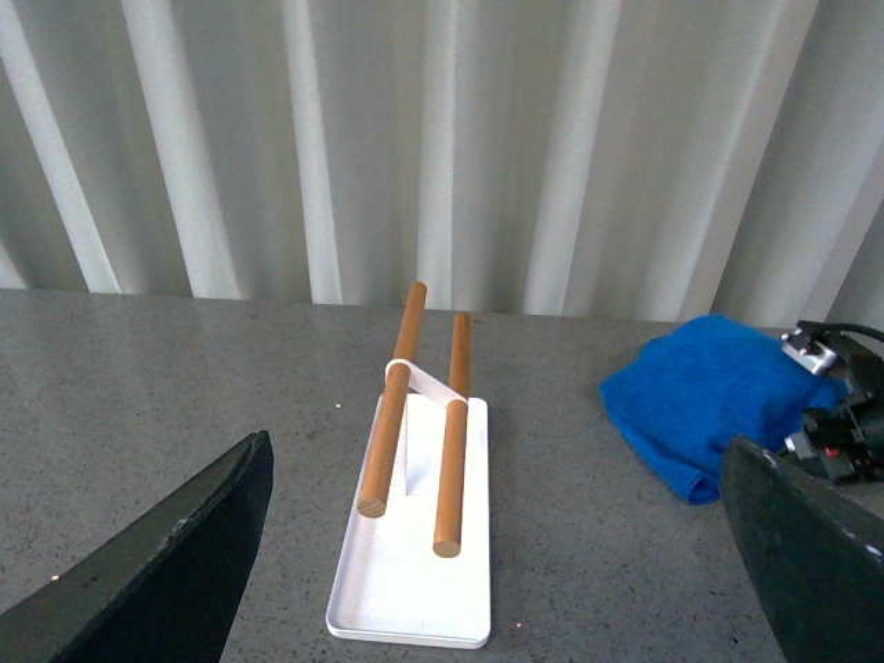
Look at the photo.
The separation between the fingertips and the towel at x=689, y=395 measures 447mm.
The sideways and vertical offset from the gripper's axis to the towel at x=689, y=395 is 215mm right and 221mm down.
